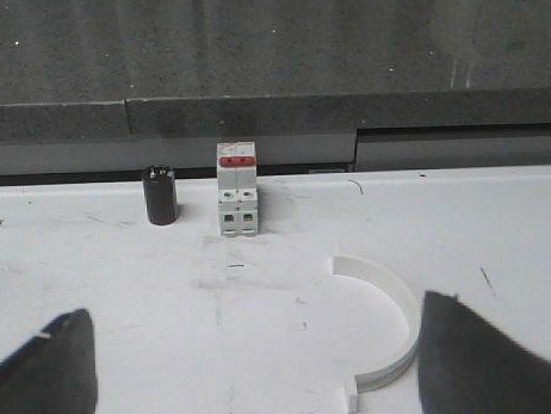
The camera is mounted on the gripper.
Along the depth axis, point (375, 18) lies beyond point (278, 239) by 177 millimeters.
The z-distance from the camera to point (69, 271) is 505 millimeters.
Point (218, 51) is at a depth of 639 millimeters.
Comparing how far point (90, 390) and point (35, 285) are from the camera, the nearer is point (90, 390).
